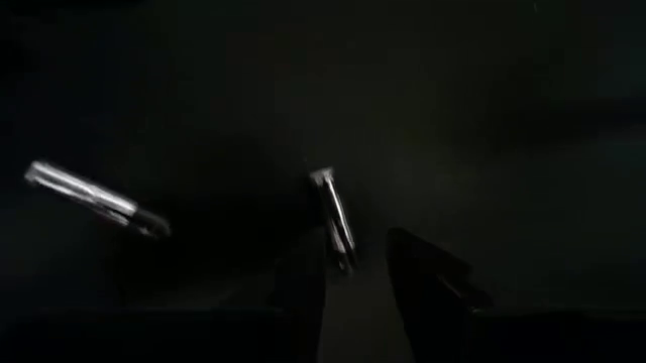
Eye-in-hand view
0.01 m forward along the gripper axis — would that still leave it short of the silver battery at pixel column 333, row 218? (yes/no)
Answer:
yes
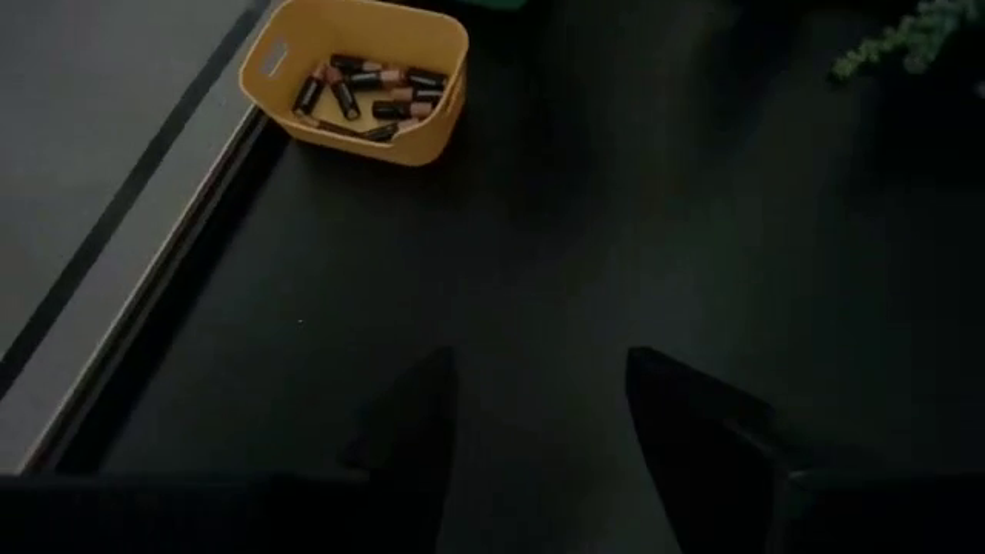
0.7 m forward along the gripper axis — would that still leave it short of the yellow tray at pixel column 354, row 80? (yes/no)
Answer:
no
